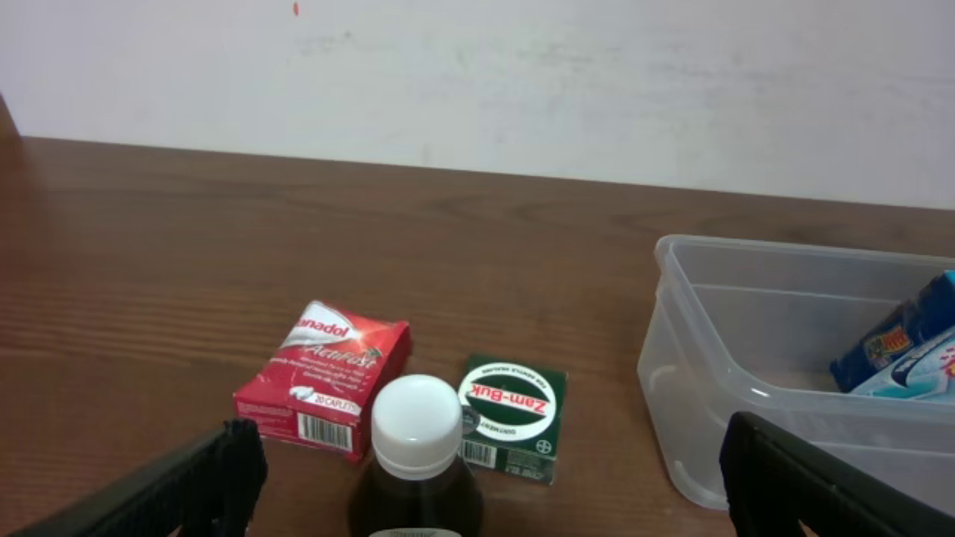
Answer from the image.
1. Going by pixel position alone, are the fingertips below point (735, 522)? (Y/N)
N.
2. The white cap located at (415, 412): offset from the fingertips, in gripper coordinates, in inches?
The fingertips will meet the white cap located at (415, 412) after a gripper-frame move of 0.8 in to the left, 1.6 in down and 2.0 in forward.
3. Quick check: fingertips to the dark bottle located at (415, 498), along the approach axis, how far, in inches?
It's 1.7 in.
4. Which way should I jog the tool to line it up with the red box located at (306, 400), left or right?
Hmm, left.
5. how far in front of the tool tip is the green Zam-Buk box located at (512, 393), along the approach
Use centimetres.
The green Zam-Buk box located at (512, 393) is 14.9 cm ahead.
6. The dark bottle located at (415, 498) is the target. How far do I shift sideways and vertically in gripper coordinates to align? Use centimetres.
To center the dark bottle located at (415, 498) on the tool axis, the gripper moves 2.2 cm to the left and 7.1 cm down.
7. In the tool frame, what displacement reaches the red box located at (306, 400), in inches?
The hand-frame displacement from the fingertips to the red box located at (306, 400) is 3.6 in to the left, 4.0 in down and 5.0 in forward.
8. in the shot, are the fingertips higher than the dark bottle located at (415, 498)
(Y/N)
Y.
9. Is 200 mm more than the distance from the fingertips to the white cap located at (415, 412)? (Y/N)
Y
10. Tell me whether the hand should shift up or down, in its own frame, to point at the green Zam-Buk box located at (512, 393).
To aim directly at the green Zam-Buk box located at (512, 393), the end effector must shift, in its own frame, down.
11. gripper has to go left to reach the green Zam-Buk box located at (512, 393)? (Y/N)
N
